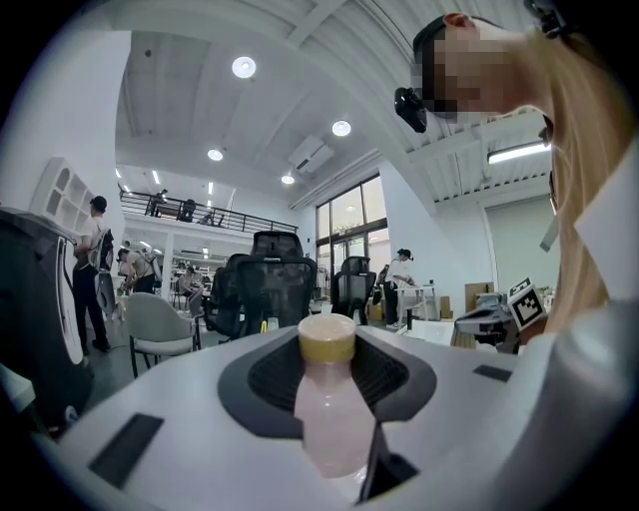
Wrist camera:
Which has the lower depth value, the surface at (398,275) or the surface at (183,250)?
The surface at (398,275)
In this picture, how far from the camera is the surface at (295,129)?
3.72 meters
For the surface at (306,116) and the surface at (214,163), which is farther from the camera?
The surface at (214,163)
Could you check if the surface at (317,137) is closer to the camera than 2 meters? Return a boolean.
False
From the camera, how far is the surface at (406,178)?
1.87 meters
